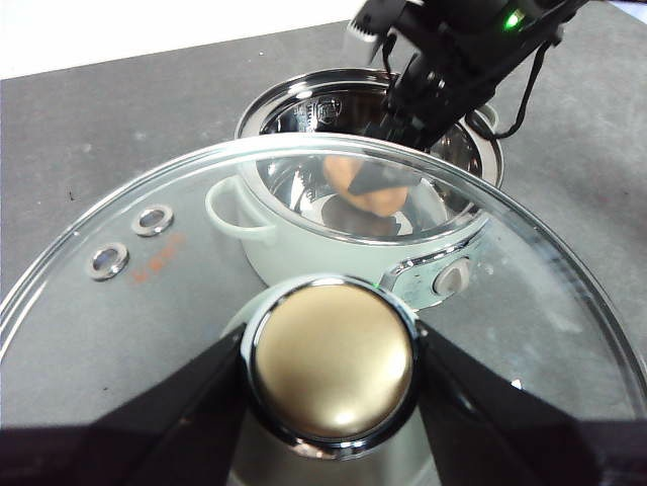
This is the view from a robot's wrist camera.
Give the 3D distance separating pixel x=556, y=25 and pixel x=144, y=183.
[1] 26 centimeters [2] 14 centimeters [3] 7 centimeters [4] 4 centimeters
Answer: 1
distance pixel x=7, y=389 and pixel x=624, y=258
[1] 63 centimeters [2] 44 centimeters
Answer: 1
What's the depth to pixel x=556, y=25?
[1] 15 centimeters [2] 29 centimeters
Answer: 2
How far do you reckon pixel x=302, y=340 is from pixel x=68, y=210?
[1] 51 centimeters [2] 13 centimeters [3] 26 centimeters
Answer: 1
